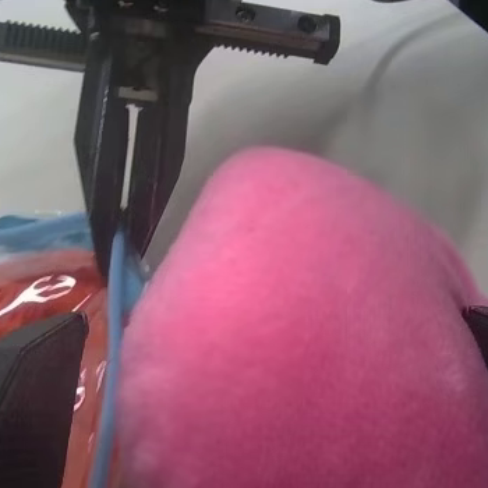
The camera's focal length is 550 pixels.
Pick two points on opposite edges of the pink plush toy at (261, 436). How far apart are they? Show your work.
Real size ≈ 5.5 cm
Edges: (128, 479), (482, 365)
Size in the image = √((482 - 128)² + (479 - 365)²) = 372 px
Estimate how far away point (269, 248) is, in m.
0.083
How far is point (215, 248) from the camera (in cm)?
8.4
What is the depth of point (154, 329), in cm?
7.8
